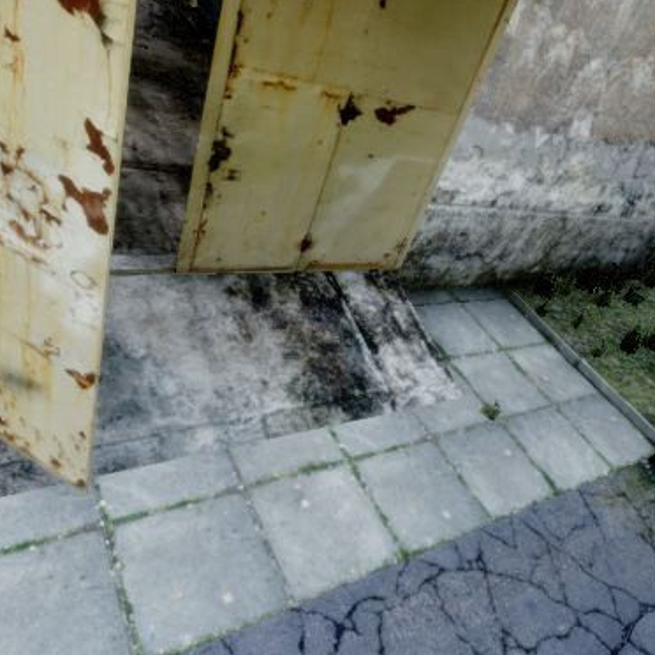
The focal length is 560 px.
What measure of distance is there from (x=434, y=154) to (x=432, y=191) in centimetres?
49

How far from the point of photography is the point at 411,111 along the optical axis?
5.65 meters

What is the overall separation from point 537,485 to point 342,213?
11.5 ft

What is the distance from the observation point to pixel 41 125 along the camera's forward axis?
247cm

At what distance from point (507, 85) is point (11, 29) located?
513 cm

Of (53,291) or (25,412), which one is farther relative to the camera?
(25,412)

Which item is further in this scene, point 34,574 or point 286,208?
point 286,208

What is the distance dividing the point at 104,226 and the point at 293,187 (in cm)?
331

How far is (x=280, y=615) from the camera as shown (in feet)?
12.7

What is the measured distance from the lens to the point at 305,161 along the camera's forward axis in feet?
18.1

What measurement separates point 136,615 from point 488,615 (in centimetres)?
253

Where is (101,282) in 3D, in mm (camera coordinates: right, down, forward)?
(-1035, -212, 2743)

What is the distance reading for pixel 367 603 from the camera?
13.4 ft

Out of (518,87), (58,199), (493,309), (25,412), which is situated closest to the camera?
(58,199)

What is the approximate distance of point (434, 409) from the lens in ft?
19.5

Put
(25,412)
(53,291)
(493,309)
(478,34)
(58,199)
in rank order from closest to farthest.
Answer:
1. (58,199)
2. (53,291)
3. (25,412)
4. (478,34)
5. (493,309)

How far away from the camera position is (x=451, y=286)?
26.4 feet

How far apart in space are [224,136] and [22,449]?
9.55 feet

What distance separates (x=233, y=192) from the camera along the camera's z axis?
542 centimetres

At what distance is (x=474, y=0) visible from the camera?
511cm

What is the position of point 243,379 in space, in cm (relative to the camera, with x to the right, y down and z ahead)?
(-74, 47, 531)

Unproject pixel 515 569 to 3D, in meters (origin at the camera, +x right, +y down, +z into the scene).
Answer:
(1.60, 2.04, 4.66)
